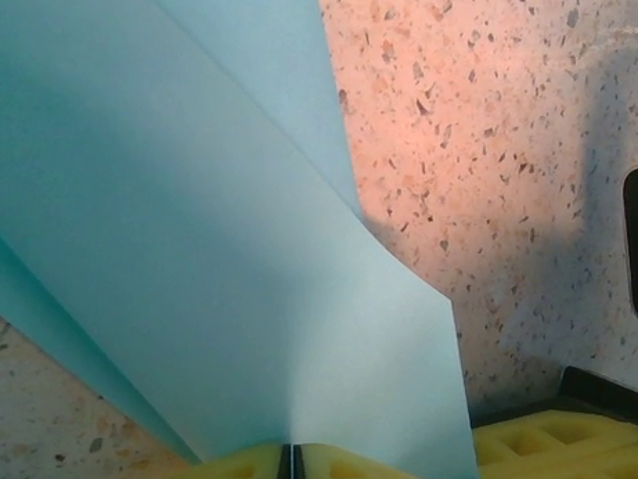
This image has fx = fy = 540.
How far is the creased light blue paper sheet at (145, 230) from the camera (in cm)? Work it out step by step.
Actual size ≈ 4.3 cm
Opposite edges: (62, 306), (270, 117)
Size in the image = √((270 − 62)² + (306 − 117)²) = 281 px
Distance from the camera = focal length × actual size / size in the image = 540 × 4.3 / 281 = 8.3 cm
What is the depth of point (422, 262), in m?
0.117
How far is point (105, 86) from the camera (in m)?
0.072
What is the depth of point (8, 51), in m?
0.065
